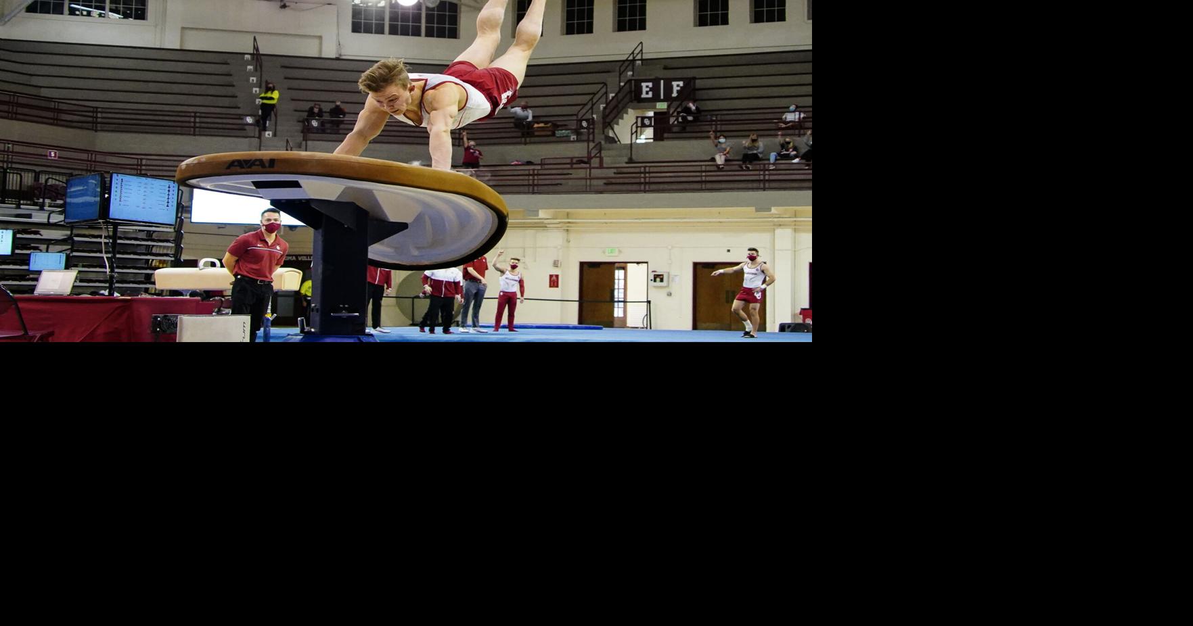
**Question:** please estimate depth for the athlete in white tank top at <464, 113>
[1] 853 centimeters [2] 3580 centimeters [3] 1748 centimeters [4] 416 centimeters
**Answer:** [4] 416 centimeters

